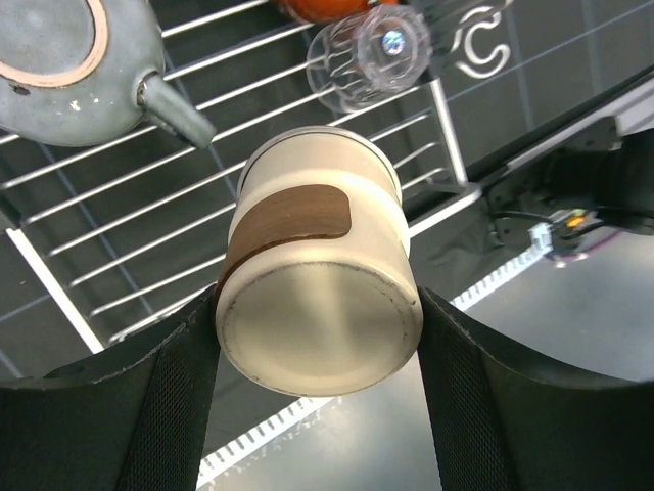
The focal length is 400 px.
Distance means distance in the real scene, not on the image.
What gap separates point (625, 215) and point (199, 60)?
37.5 centimetres

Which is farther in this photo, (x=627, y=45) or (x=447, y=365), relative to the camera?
(x=627, y=45)

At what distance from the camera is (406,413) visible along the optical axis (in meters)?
0.449

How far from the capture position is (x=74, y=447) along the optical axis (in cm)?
6.0

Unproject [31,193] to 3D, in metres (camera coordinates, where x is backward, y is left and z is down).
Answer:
(-0.279, 0.209, -0.038)

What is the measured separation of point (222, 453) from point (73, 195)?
0.858 ft

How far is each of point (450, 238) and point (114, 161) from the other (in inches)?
12.42

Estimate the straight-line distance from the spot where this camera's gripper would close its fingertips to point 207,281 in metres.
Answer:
0.214

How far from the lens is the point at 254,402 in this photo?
37.6 centimetres

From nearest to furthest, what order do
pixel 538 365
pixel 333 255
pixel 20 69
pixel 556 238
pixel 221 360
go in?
pixel 538 365
pixel 333 255
pixel 20 69
pixel 221 360
pixel 556 238

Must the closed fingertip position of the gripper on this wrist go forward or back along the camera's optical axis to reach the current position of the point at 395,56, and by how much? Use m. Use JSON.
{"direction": "forward", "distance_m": 0.089}

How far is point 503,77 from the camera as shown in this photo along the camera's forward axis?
402mm

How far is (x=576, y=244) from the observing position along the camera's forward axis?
1.592 ft

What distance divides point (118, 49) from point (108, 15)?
0.013 m

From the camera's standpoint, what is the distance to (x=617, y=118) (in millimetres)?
463

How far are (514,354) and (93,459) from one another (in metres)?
0.083

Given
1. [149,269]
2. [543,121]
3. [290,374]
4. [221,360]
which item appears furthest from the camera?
[543,121]

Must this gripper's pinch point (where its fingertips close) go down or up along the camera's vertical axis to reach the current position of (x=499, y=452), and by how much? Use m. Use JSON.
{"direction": "down", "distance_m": 0.022}

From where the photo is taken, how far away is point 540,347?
0.510 meters

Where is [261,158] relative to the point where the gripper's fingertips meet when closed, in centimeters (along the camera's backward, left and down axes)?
(-1.5, 2.4, -5.5)

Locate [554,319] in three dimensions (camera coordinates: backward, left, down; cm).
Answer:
(-50.8, -28.9, 9.2)

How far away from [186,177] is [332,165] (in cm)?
20.8

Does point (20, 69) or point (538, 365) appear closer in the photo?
point (538, 365)

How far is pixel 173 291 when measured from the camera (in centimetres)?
33.0

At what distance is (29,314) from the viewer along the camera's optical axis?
11.64 inches

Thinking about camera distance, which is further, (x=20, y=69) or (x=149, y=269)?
(x=149, y=269)

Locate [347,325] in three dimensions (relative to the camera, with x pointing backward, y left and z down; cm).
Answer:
(-11.8, -0.6, 2.3)
